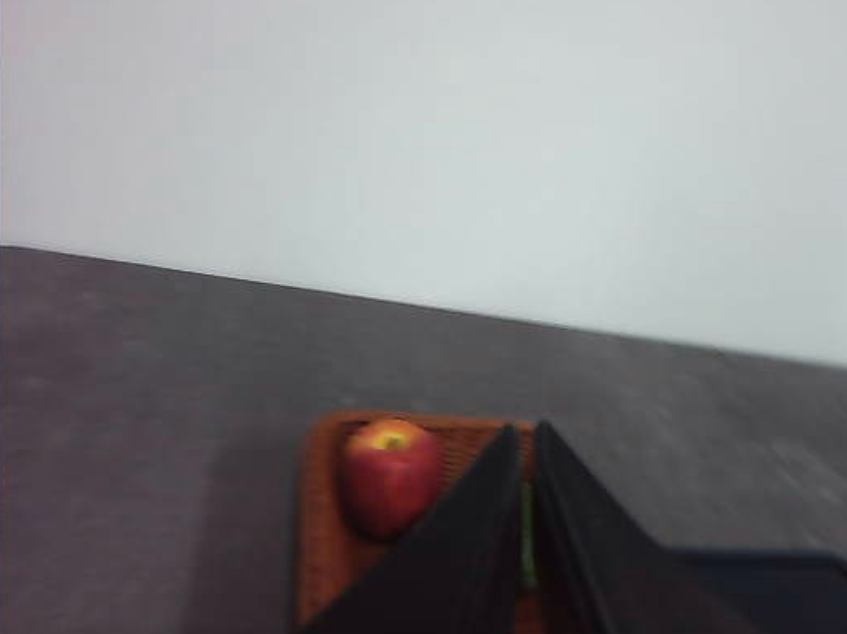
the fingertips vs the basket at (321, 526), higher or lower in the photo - Higher
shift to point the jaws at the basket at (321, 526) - Left by 0.122 meters / down by 0.226 meters
